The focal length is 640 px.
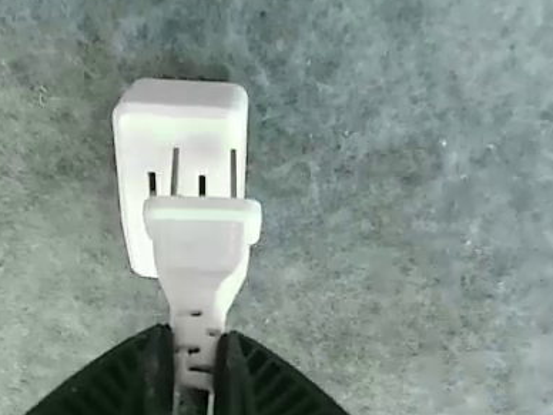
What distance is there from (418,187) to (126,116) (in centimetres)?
7.8

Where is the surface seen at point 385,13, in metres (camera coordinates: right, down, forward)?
(0.025, -0.045, 0.154)

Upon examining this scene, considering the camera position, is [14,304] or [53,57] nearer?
[53,57]

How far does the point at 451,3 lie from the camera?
15.2 cm

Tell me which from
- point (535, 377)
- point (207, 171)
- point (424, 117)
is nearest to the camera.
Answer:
point (207, 171)

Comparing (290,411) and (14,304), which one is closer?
(290,411)

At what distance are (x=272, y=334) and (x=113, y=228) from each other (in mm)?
56

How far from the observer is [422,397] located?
19.2cm

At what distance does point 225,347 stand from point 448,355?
3.35 inches

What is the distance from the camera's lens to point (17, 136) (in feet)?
0.559

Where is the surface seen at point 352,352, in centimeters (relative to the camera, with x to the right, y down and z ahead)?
(2.2, 4.3, 18.8)

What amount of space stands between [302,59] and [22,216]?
90 millimetres

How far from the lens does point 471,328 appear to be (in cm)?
18.3

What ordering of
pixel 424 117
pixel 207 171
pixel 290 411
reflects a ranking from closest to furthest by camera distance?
pixel 290 411
pixel 207 171
pixel 424 117

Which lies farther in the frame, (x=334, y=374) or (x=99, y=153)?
(x=334, y=374)

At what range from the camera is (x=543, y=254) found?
0.567 ft

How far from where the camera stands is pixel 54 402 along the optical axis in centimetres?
10.2

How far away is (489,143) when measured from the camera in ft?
0.535

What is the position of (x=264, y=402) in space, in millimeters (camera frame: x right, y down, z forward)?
(-2, 34, 110)

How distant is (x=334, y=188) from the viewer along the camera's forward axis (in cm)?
17.0

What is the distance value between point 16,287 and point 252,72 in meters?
0.096

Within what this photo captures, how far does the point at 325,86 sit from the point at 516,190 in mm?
55

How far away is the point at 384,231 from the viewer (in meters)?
0.174
